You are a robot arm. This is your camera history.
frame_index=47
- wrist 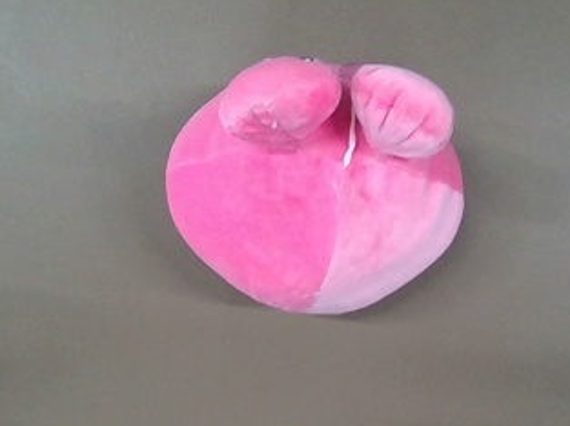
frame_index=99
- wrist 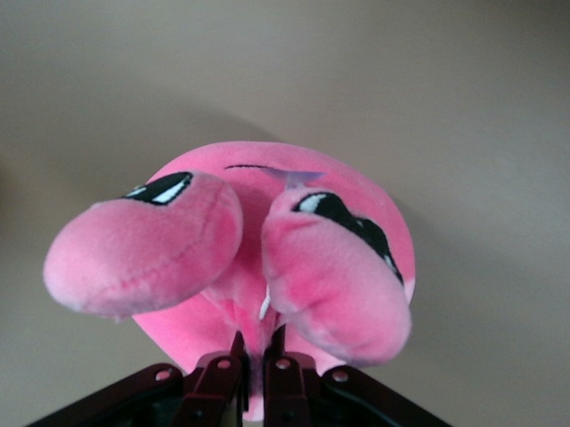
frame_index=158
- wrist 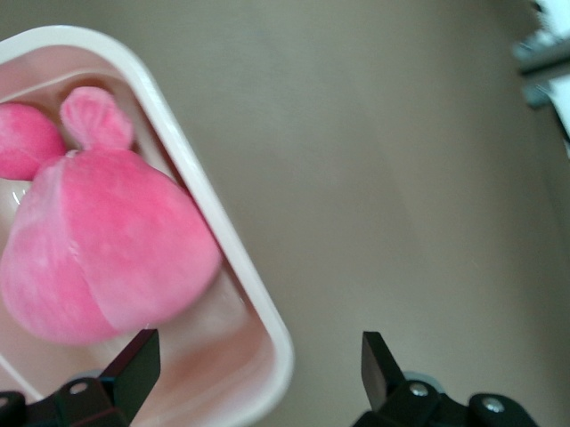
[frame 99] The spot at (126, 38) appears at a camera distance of 290mm.
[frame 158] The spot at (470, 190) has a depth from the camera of 437mm.
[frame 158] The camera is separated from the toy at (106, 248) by 258mm.
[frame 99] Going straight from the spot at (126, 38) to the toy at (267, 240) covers 275mm.
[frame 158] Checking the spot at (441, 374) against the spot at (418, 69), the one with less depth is the spot at (418, 69).
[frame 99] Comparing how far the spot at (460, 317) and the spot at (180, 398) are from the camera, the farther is the spot at (460, 317).
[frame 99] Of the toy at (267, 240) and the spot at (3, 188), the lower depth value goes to the toy at (267, 240).
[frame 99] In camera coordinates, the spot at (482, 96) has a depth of 284mm.
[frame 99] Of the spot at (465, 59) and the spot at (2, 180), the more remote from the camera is the spot at (2, 180).
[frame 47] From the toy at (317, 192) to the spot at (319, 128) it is 33mm.
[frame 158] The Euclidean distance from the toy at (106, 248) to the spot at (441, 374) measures 453mm.
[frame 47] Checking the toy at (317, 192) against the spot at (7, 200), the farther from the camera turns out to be the spot at (7, 200).
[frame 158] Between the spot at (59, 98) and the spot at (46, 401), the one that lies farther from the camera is the spot at (59, 98).
